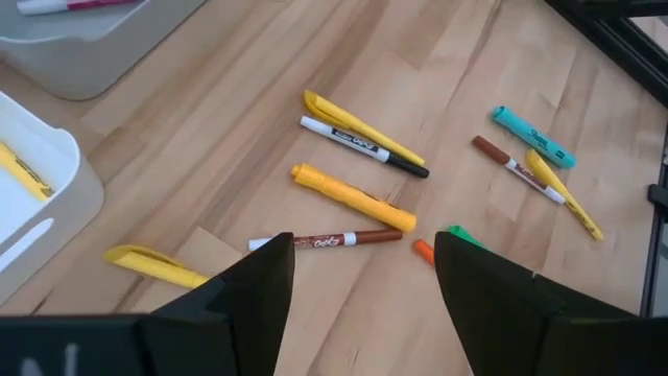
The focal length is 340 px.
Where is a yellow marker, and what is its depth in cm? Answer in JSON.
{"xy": [309, 177], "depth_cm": 29.0}
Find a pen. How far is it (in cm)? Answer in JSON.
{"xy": [358, 144], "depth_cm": 32.0}
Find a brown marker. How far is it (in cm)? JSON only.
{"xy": [356, 238], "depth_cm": 29.5}
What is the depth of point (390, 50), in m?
0.374
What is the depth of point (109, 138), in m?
0.258
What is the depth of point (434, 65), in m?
0.391
